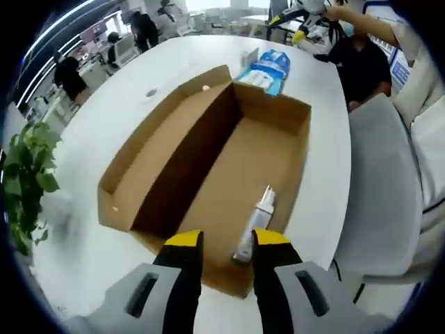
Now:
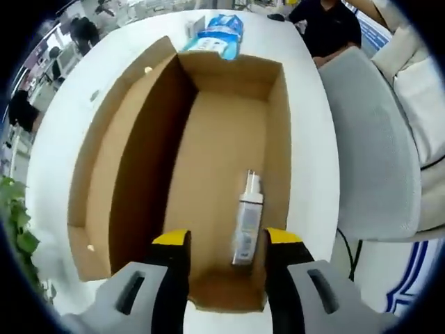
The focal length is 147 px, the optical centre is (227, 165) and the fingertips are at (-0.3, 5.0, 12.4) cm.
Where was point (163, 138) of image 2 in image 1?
[208, 145]
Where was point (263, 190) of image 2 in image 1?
[275, 204]
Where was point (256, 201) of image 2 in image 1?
[267, 210]
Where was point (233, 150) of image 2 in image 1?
[260, 168]
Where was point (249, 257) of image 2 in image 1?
[249, 255]
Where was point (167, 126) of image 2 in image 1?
[213, 138]
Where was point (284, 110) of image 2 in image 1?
[305, 145]
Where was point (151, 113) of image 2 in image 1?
[204, 125]
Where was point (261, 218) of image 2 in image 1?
[268, 226]
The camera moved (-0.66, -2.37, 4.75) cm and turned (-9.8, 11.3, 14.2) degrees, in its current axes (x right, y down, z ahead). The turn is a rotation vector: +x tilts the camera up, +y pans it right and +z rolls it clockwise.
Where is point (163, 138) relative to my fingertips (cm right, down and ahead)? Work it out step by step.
Match in image 1: (208, 145)
Lens distortion: too large to triangulate
Estimated depth ≈ 18.4 cm
Right of the camera ≈ -8.7 cm
Down from the camera ≈ -3.8 cm
From the fingertips = (right, down, depth) - fingertips = (-8.7, -3.8, 18.4) - (-0.3, 5.0, 12.4) = (-8.4, -8.8, 6.0) cm
Between the fingers? no
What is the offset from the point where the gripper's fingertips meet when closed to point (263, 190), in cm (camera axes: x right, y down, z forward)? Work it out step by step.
Match in image 1: (275, 204)
Lens distortion: small
Without the rotation = (275, 204) rotated by (9.8, -11.3, -14.2) degrees = (248, 169)
Parallax in y = 169 - 190 = -21 px
Pixels from centre = 169 - 165 = 4 px
Depth = (focal length × move down - pixels from centre × move ahead) / parallax = (147 × (-2.37) - 4 × 4.75) / (-21) = (-348.39 - 19) / (-21) = -367.39 / (-21) = 17.5 cm
Right of the camera = (x - centre x) × depth / focal length = (263 - 227) × 17.5 / 147 = 4.3 cm
Down from the camera = (y - centre y) × depth / focal length = (190 - 165) × 17.5 / 147 = 3.0 cm
From the fingertips = (right, down, depth) - fingertips = (4.3, 3.0, 17.5) - (-0.3, 5.0, 12.4) = (4.6, -2.0, 5.1) cm
Between the fingers? no
